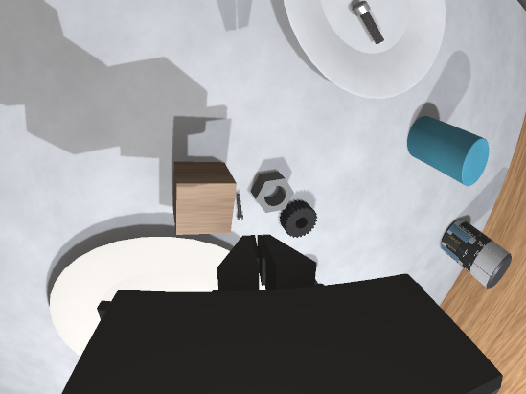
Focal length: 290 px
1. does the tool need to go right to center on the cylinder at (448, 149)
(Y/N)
Y
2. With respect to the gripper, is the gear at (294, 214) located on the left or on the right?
right
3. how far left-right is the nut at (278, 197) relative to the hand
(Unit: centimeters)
3.1 centimeters right
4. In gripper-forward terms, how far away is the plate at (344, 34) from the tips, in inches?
~4.4 inches
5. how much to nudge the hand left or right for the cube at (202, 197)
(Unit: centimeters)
3.4 centimeters left
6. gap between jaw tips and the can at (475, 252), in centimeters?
~40.9 centimeters
